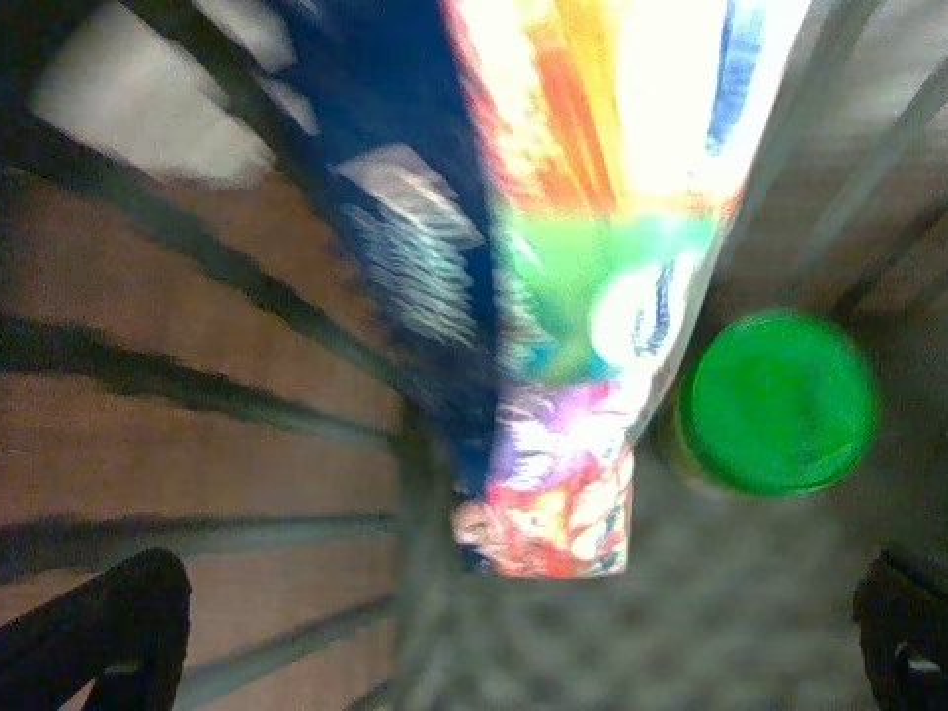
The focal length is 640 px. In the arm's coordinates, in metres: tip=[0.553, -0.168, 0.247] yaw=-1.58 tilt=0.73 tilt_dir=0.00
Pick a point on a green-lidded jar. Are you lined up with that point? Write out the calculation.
Green-lidded jar: at (771, 417)
Where the gripper would land, going straight down: (546, 551)
Gap right in the picture ≈ 0.081 m
Gap up in the picture ≈ 0.049 m
Picture right, in the arm's axes = (cos(yaw), sin(yaw)) = (cos(-1.58), sin(-1.58)) = (-0.009, -1.000)
Picture up, in the arm's axes = (-sin(yaw), cos(yaw)) = (1.000, -0.009)
Move = gap right * picture right + gap up * picture up = 0.081 * (-0.009, -1.000) + 0.049 * (1.000, -0.009) = (0.048, -0.081) m
Target = tip + move = (0.553, -0.168) + (0.048, -0.081) = (0.601, -0.249) m
Distance to move = sqrt(0.048^2 + (-0.081)^2) = 0.094 m
Lined up (within 0.02 m)? 0.094 >= 0.02, so no
